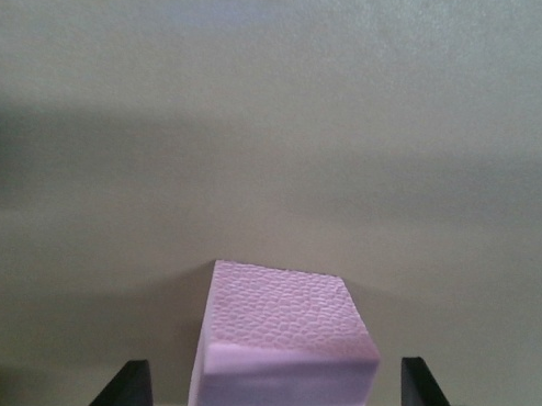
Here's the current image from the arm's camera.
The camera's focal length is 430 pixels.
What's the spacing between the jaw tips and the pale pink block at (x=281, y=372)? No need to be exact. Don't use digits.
Three centimetres.

